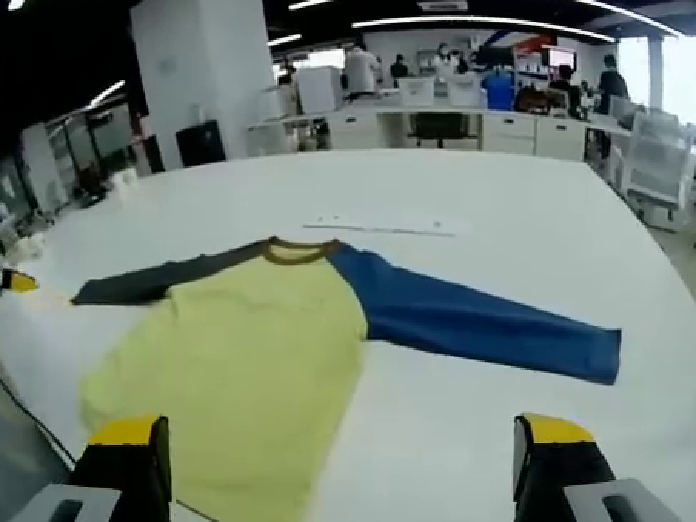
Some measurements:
[request] Guess how far point 282,147 is from the lens.
[reply] That's 3.38m.
[request] Tell me the distance between the camera and point 330,133.
[reply] It's 2.42m away.
[request] Roughly how far is point 282,147 from point 330,133 in the actual scene?
[reply] Best guess: 1.15m.
